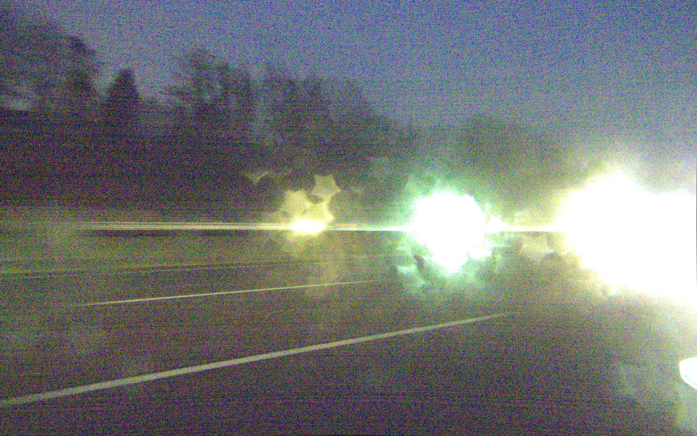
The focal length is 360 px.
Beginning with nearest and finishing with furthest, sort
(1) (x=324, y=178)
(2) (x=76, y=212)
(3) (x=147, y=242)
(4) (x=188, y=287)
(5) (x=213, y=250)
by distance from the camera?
(4) (x=188, y=287) < (3) (x=147, y=242) < (5) (x=213, y=250) < (2) (x=76, y=212) < (1) (x=324, y=178)

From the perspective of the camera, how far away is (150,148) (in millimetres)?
40159

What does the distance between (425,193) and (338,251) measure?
43705 millimetres

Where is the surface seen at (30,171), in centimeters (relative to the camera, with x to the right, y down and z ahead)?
(-2704, -396, 3015)

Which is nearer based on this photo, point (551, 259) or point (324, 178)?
point (551, 259)

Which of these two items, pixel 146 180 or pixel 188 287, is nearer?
pixel 188 287

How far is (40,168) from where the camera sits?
32720 millimetres

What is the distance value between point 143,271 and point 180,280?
1995mm

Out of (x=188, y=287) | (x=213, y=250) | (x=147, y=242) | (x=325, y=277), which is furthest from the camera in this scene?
(x=213, y=250)

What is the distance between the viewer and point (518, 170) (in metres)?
53.7

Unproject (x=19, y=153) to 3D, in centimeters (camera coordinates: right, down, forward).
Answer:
(-2754, -534, 2966)

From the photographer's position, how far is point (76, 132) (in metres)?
36.6

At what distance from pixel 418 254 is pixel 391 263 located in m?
5.09

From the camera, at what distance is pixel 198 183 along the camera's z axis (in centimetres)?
3962

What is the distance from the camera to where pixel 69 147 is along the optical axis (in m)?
36.5

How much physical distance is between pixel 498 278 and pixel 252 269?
22.5ft

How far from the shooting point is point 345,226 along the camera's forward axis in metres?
16.7

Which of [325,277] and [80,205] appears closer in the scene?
[325,277]

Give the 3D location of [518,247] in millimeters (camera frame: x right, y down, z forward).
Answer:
(9469, 1474, 20178)

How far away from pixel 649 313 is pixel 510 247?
1412 cm

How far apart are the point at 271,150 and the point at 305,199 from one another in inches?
418

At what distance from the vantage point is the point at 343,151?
53.4 meters

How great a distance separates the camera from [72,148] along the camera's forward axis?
3585cm
